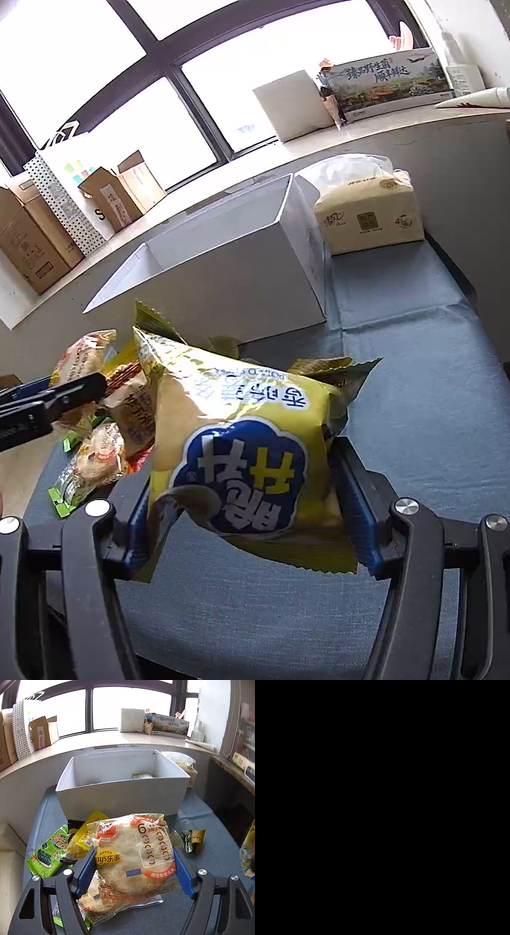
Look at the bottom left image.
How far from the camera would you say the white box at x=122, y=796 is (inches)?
9 inches
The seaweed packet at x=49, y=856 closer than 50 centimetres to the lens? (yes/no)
Yes
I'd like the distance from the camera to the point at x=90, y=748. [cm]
40 centimetres
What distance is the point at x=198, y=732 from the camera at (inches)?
23 inches
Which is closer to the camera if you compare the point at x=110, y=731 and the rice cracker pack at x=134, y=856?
The rice cracker pack at x=134, y=856
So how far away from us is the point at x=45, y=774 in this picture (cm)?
40 centimetres
